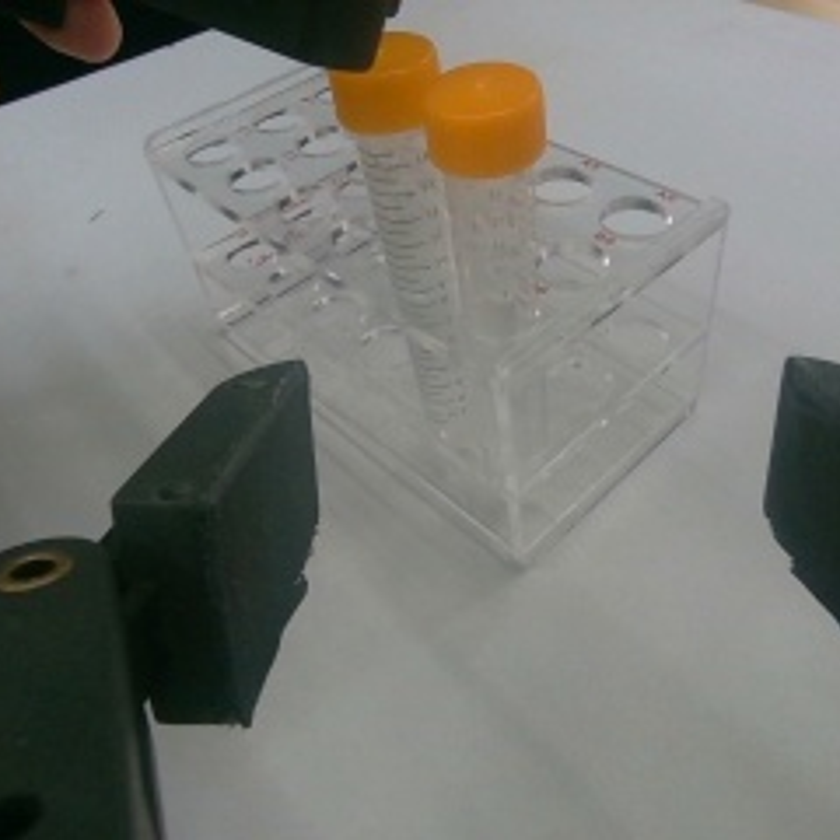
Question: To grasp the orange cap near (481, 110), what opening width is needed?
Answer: Approximately 19 mm.

